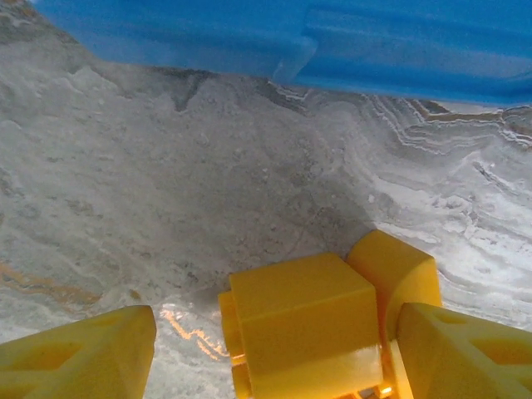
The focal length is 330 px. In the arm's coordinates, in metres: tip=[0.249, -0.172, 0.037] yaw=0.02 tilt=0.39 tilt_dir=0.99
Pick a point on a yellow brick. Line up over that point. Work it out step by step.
Yellow brick: at (303, 308)
Where the gripper would land: (274, 322)
Error right in the image ≈ 0.006 m
Error up in the image ≈ 0.007 m
Image right, in the arm's axes = (cos(yaw), sin(yaw)) = (cos(0.02), sin(0.02)) = (1.000, 0.020)
Image up, in the arm's axes = (-sin(yaw), cos(yaw)) = (-0.020, 1.000)
Move = error right × image right + error up × image up = 0.006 × (1.000, 0.020) + 0.007 × (-0.020, 1.000) = (0.006, 0.007) m
Goal = tip + move = (0.249, -0.172) + (0.006, 0.007) = (0.255, -0.165) m
Distance to move = √(0.006² + 0.007²) = 0.009 m
Lined up before moving (within 0.02 m)? 0.009 < 0.02, so yes
